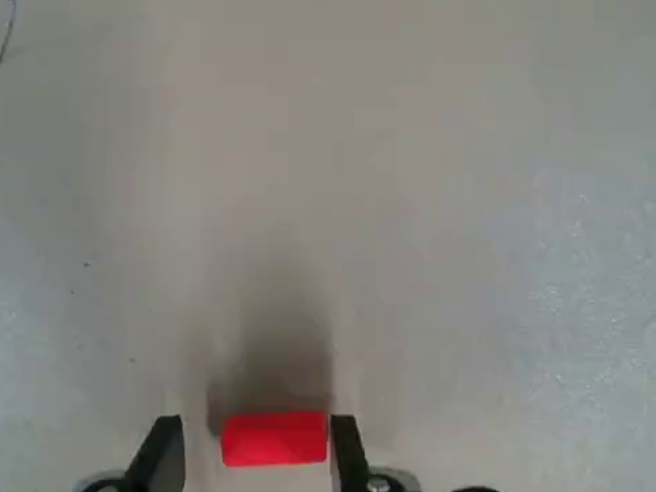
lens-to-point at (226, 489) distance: 164 millimeters
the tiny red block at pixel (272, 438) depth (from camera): 150 millimeters
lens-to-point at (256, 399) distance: 162 millimeters
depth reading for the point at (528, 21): 154 millimeters
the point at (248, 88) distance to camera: 153 millimeters
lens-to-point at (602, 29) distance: 154 millimeters
